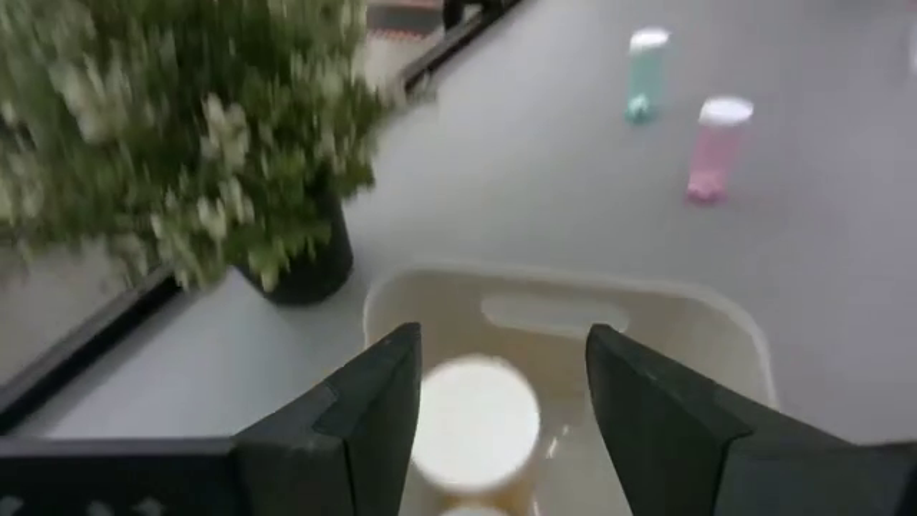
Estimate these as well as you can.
Compared with the spot now at the image centre, does the teal bottle at <646, 72> slip out of the picture earlier or later when the camera turns right? Format: JSON
=> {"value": "later"}
If some code reports x(the white bottle cap at <473, 422>) > x(the teal bottle at <646, 72>) for this photo, which way across the image, right or left, does its x-axis run? Format: JSON
=> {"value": "left"}
If a background remover erased everything farther away than the nearer of the white bottle cap at <473, 422> and the teal bottle at <646, 72>, would the white bottle cap at <473, 422> survive? Format: JSON
=> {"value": "yes"}
A scanner reads this picture one horizontal line at a time, beginning with the top line. Which of the teal bottle at <646, 72> or the white bottle cap at <473, 422> does it reach first? Format: JSON
=> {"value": "the teal bottle"}
